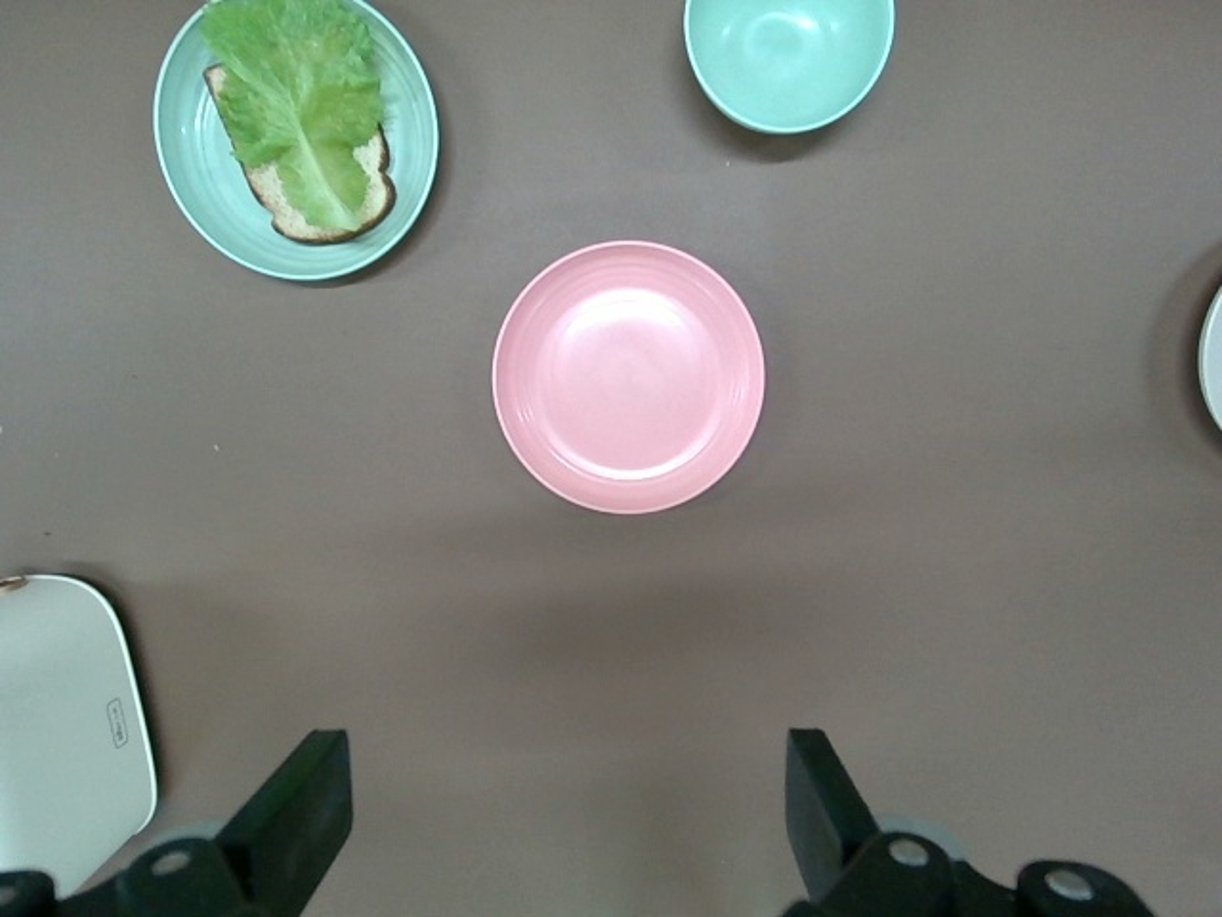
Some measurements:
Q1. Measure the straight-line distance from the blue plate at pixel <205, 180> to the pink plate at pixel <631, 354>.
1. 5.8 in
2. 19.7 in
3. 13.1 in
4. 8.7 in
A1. 3.

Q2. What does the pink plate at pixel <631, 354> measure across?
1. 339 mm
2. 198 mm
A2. 2.

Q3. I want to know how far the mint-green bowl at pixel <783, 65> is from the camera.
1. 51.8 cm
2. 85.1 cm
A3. 1.

